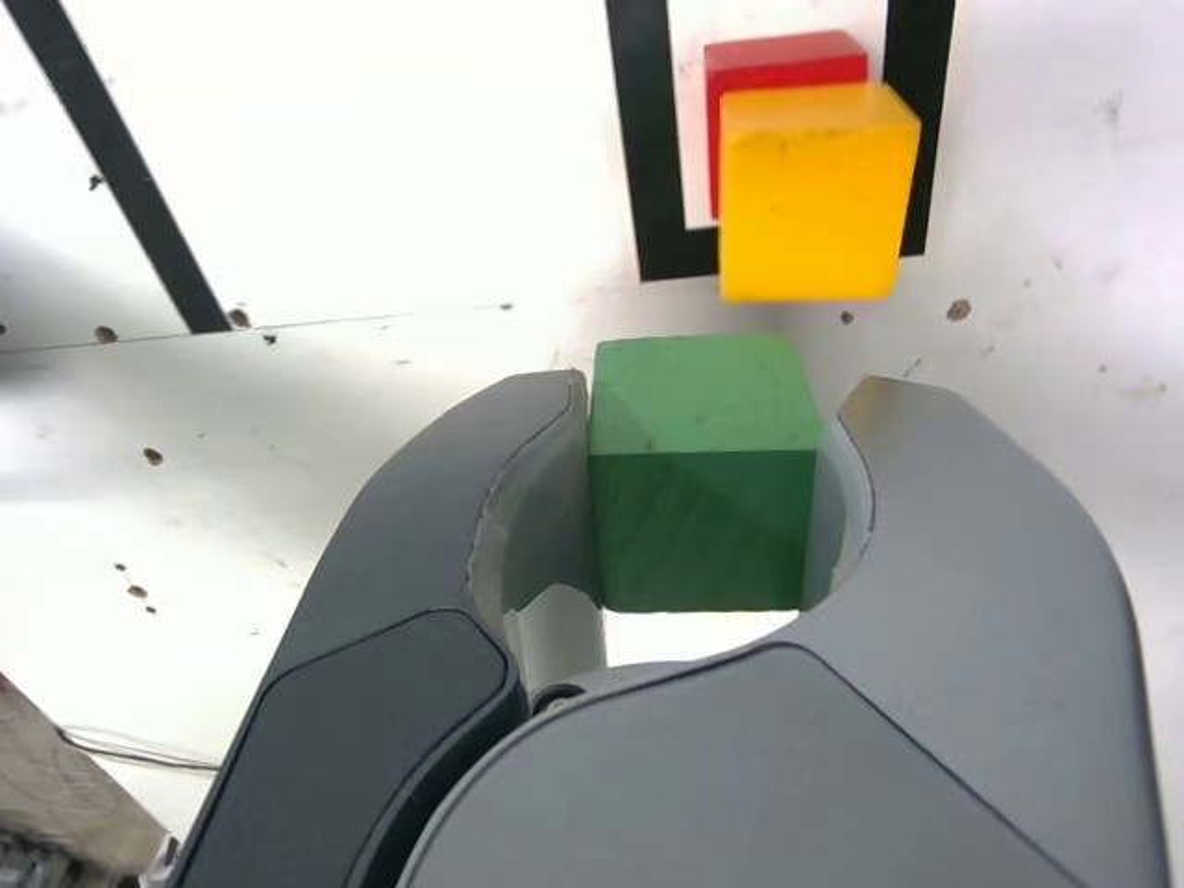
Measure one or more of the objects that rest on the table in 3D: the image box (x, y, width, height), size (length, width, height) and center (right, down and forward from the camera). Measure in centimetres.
1. yellow cube: [720, 83, 199, 219]; [4.0, 4.0, 8.1]; [5.4, -7.6, 19.4] cm

